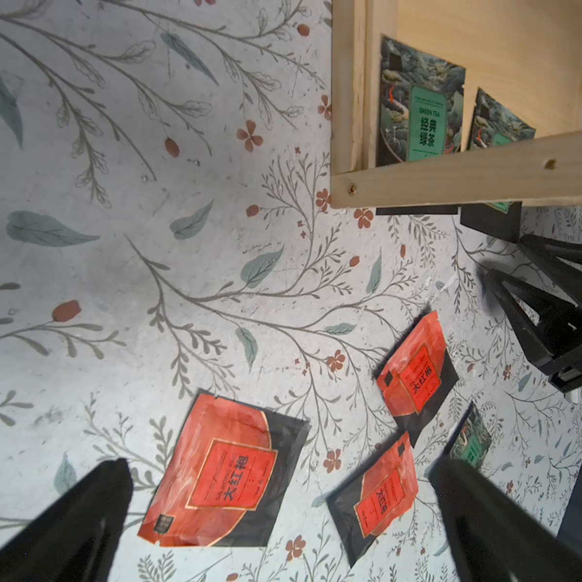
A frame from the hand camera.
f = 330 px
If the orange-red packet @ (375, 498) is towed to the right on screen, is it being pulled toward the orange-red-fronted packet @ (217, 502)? no
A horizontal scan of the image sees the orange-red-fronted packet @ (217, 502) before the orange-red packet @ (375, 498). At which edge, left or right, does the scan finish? right
